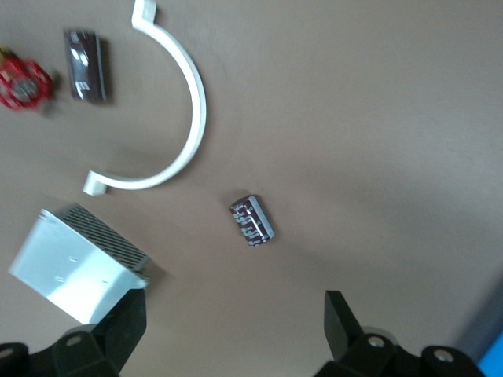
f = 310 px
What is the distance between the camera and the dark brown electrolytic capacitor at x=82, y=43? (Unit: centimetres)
28.1
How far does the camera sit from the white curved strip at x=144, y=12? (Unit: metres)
0.268
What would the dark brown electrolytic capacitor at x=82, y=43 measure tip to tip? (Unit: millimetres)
63
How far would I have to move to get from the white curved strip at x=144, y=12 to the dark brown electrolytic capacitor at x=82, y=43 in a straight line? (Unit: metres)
0.067
